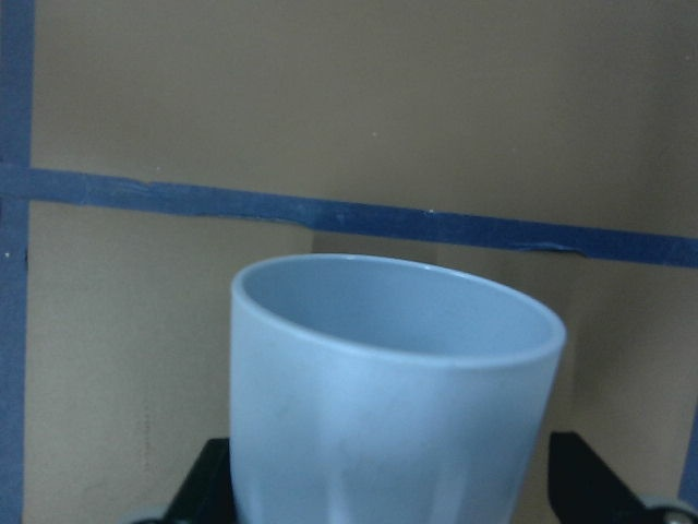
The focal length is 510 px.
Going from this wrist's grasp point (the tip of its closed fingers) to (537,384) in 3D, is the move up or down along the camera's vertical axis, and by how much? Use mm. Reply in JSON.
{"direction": "up", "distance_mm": 28}

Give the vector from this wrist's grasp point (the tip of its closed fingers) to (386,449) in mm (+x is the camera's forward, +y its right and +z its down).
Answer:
(-59, -5, -21)

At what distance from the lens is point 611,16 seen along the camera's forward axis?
0.155 metres

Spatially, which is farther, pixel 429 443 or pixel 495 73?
pixel 495 73

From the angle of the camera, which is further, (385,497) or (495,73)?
(495,73)

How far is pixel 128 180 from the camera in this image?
0.156 meters

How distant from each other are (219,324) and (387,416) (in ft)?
0.268

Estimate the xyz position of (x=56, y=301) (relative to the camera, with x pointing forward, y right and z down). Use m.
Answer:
(0.161, -0.094, 0.012)

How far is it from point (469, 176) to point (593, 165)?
4.0cm

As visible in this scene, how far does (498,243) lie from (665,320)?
6.4cm

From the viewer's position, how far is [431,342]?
15.1 cm

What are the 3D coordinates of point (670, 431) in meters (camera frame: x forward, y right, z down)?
(0.176, 0.112, 0.059)

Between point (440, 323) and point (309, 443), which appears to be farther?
point (440, 323)

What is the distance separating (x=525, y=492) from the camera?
17.7 cm

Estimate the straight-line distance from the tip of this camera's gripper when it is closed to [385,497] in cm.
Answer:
5.7

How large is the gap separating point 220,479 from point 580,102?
0.152 meters

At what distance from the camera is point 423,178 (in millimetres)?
160

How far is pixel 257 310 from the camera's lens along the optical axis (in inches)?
4.76

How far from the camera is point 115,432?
0.168m

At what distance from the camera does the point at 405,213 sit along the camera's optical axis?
161 millimetres

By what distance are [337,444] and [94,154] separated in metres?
0.116

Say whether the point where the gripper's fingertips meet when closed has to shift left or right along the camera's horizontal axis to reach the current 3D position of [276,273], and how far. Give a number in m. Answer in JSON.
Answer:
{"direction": "left", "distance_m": 0.034}

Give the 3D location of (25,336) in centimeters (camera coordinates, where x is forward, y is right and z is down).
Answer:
(16.2, -10.4, 2.3)

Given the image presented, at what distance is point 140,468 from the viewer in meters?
0.170

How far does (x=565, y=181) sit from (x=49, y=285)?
0.167m
